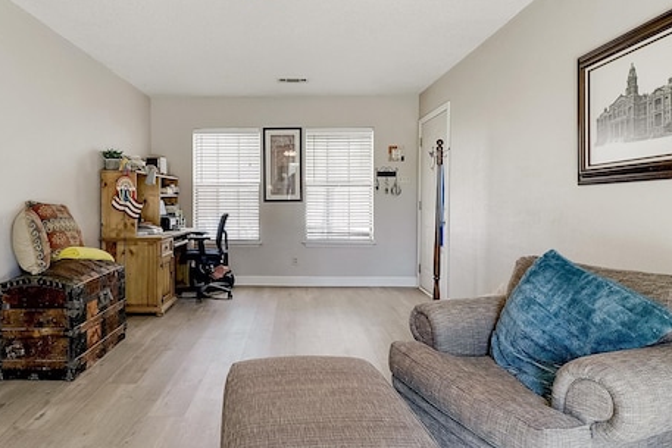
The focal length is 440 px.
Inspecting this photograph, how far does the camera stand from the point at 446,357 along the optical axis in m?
2.00

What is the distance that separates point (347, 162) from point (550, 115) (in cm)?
329

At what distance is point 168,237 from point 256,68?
2.04 metres

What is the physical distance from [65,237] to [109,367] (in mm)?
1099

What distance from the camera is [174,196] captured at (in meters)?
5.66

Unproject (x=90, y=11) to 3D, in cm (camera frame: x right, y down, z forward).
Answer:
(-182, -158, 305)

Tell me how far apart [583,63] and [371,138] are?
11.6 ft

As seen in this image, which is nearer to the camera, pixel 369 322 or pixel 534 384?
pixel 534 384

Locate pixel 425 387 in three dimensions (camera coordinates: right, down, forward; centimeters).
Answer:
(35, 65, 185)

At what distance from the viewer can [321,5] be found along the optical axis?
3154mm

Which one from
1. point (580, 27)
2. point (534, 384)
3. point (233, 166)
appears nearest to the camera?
point (534, 384)

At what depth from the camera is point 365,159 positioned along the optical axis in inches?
241

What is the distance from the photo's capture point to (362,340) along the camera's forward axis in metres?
3.78

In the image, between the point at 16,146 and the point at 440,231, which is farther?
the point at 440,231

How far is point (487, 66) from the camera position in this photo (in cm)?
400

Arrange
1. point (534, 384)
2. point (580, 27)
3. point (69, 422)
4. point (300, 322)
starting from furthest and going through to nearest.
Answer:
point (300, 322), point (580, 27), point (69, 422), point (534, 384)

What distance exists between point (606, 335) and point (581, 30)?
1.93 meters

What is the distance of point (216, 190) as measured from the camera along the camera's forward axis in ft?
19.7

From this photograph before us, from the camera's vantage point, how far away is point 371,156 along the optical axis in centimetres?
611

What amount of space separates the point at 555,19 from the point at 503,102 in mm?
797

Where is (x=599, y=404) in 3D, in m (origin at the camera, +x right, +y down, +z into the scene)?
(0.75, 0.52, 1.40)

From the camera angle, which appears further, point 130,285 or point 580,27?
point 130,285

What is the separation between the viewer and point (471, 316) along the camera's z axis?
7.07ft
